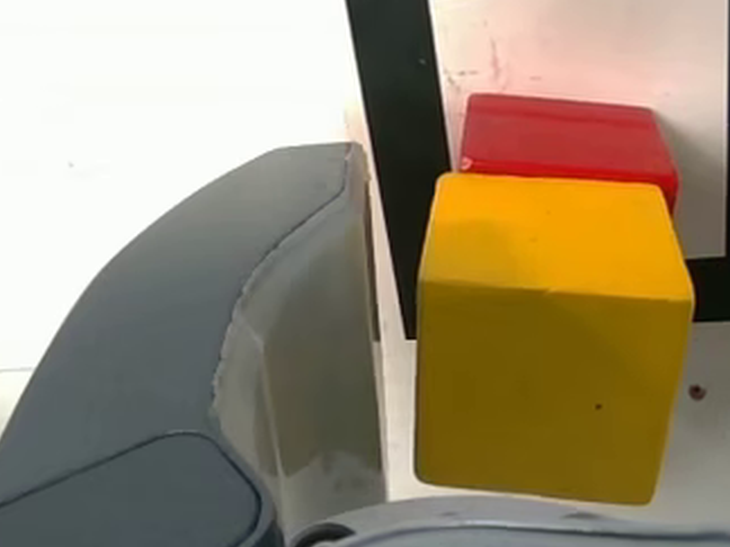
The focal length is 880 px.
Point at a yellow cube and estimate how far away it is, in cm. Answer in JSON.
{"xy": [555, 289], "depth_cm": 13.0}
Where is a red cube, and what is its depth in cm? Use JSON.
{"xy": [514, 136], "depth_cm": 17.5}
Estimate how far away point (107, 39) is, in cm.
20.5
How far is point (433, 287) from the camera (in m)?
0.132
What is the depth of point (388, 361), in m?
0.235
